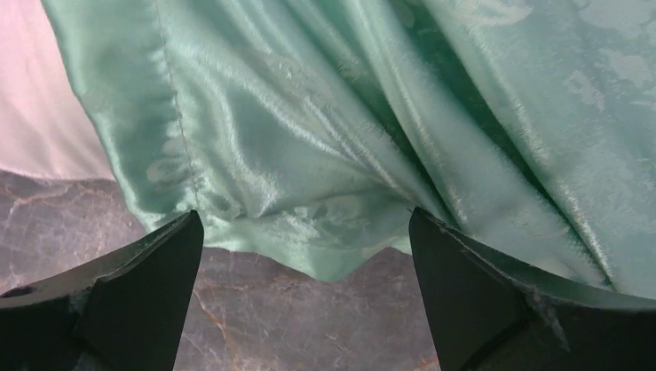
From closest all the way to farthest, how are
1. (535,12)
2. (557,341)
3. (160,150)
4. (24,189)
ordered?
(557,341)
(535,12)
(160,150)
(24,189)

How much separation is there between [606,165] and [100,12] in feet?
0.637

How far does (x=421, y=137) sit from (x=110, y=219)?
0.213 metres

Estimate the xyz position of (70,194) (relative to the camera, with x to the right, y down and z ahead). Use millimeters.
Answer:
(-171, 6, 245)

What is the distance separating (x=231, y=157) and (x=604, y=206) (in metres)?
0.145

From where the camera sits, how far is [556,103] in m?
0.140

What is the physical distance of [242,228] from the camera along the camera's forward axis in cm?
17.3

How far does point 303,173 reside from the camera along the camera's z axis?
15.2cm

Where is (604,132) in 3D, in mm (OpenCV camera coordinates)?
(100, -19, 143)

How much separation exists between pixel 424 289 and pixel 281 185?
0.066 m

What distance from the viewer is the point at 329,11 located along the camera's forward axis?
13.6cm

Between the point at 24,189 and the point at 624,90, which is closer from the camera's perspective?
the point at 624,90

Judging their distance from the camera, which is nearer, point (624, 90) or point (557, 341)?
point (557, 341)

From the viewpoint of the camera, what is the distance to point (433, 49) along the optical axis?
142 millimetres

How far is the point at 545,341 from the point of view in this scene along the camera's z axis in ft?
0.223

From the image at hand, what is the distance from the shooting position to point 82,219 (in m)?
0.246

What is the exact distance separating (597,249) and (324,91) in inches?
4.93

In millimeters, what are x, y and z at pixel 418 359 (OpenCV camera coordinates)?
(67, 128, 289)

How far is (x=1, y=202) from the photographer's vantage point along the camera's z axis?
0.775 ft

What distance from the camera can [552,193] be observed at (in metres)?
0.153

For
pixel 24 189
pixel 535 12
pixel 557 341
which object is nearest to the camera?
pixel 557 341

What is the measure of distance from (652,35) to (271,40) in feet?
0.433

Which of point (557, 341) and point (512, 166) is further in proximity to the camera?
point (512, 166)
